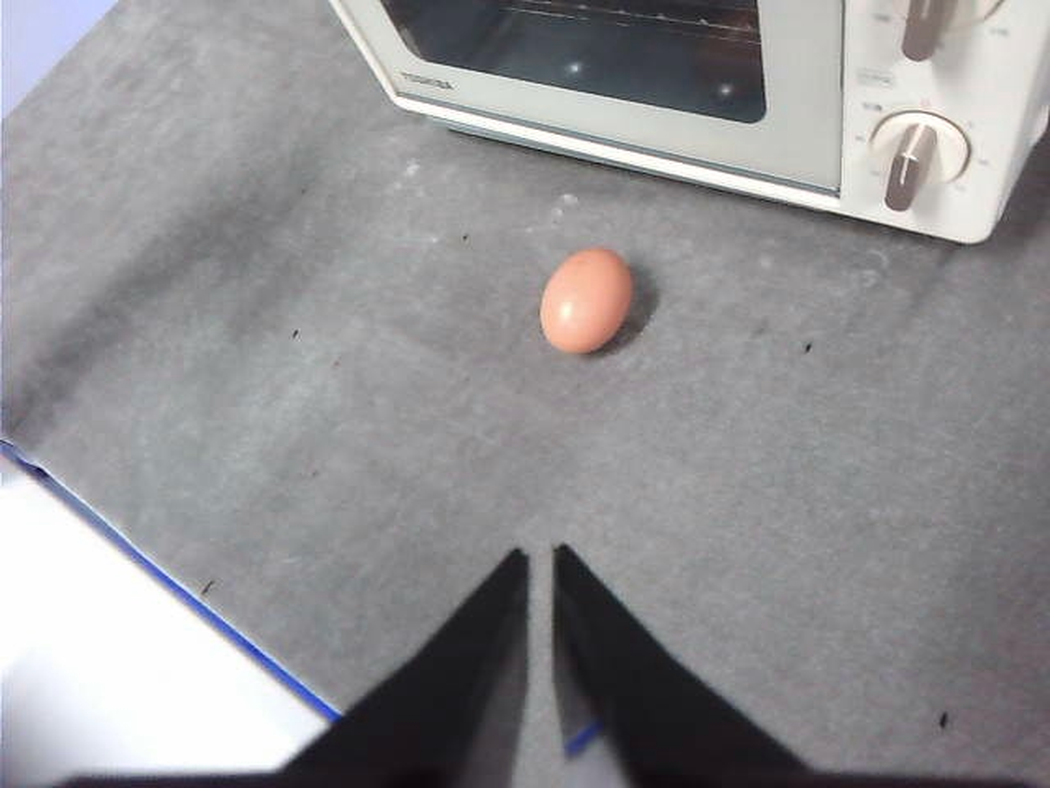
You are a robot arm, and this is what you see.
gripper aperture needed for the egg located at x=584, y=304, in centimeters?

4.4 centimeters, roughly.

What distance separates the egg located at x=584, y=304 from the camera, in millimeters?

It's about 366 millimeters away.

